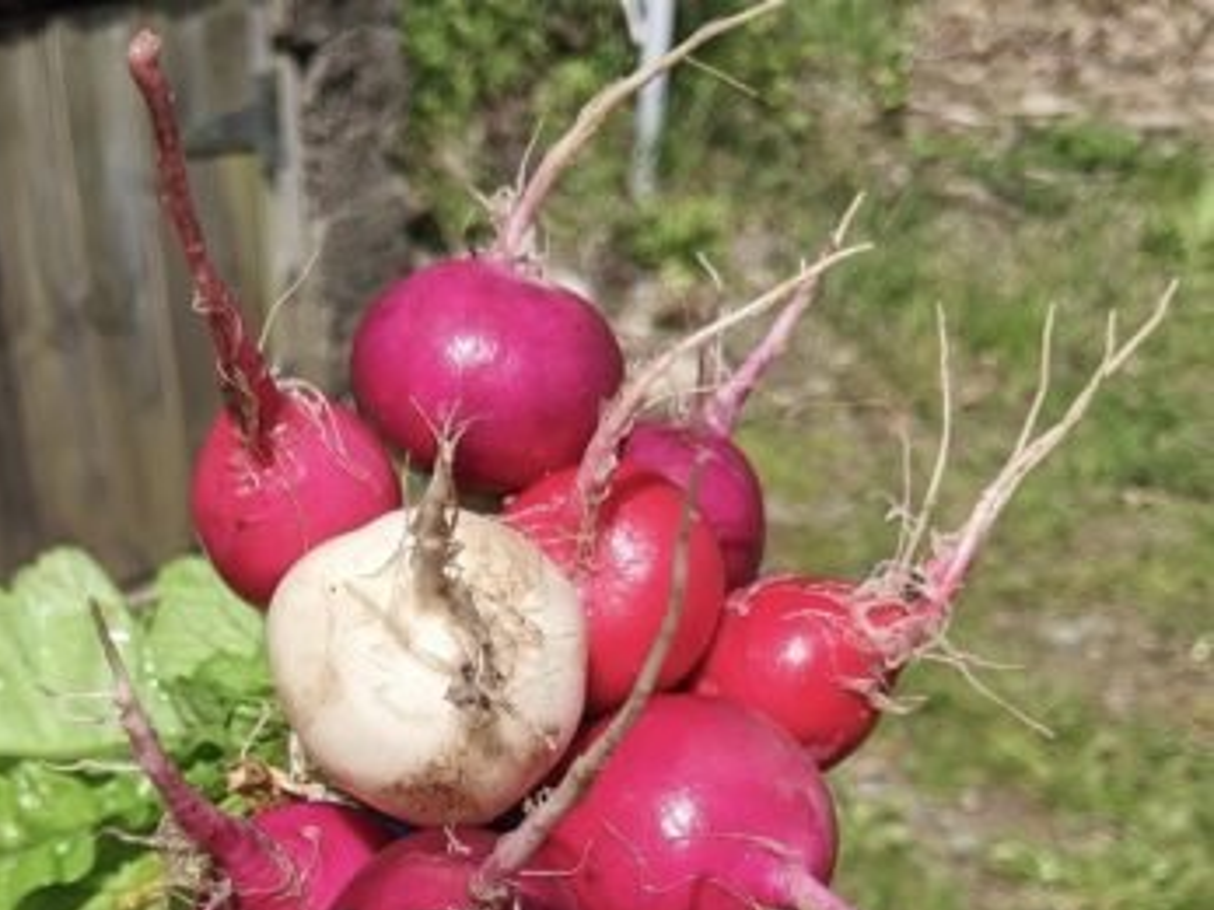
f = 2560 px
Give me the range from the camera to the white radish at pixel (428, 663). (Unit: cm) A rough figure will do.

34 cm

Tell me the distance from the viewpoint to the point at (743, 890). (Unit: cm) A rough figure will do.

35 cm

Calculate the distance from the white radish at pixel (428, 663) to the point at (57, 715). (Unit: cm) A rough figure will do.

14 cm

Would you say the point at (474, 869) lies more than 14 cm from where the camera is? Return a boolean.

True

